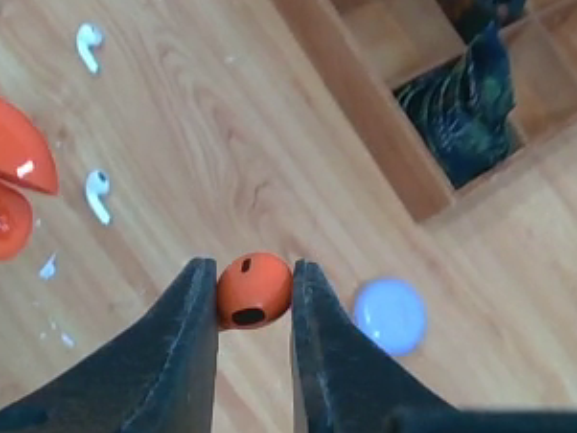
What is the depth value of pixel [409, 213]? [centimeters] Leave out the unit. 53.4
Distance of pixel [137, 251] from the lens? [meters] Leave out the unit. 0.451
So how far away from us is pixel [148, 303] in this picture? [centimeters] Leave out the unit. 44.3
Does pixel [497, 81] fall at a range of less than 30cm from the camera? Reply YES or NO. NO.
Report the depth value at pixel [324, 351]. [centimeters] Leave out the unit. 9.8
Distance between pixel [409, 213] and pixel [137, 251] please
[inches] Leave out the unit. 7.8
